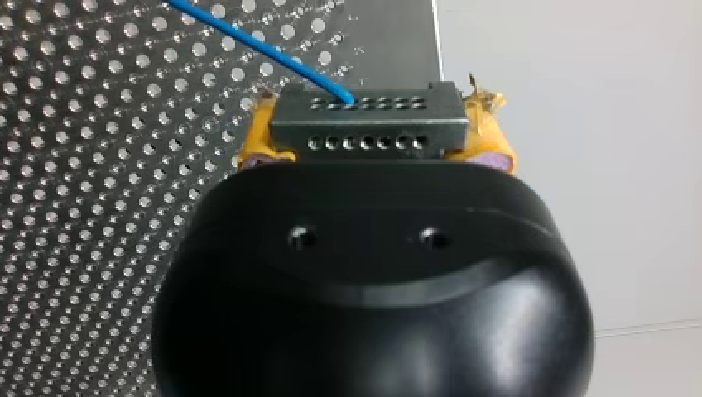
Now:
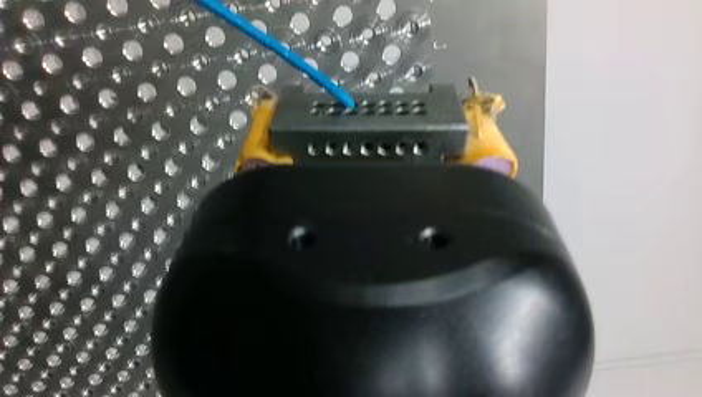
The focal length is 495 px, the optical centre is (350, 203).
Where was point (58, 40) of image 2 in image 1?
[51, 30]
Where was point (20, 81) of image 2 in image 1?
[26, 62]
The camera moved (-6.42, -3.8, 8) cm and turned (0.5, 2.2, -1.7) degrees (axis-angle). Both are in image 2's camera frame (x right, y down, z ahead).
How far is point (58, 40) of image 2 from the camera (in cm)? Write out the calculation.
In image 1: (51, 30)
Lens distortion: small
With the camera's turn undone = (51, 30) rotated by (-0.5, -2.2, 1.7) degrees = (31, 21)
Shift in x = 31 - 58 = -27 px
Pixels from centre = 31 - 350 = -319 px
Depth = (focal length * move right - pixels from centre * move ahead) / shift = (495 * (-6.42) - (-319) * 8) / (-27) = (-3177.9 - (-2552)) / (-27) = -625.9 / (-27) = 23.2 cm
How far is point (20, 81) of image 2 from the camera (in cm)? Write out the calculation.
In image 1: (26, 62)
Lens distortion: small
With the camera's turn undone = (26, 62) rotated by (-0.5, -2.2, 1.7) degrees = (3, 53)
Shift in y = 53 - 81 = -28 px
Pixels from centre = 53 - 203 = -150 px
Depth = (focal length * move down - pixels from centre * move ahead) / shift = (495 * (-3.8) - (-150) * 8) / (-28) = (-1881 - (-1200)) / (-28) = -681 / (-28) = 24.3 cm
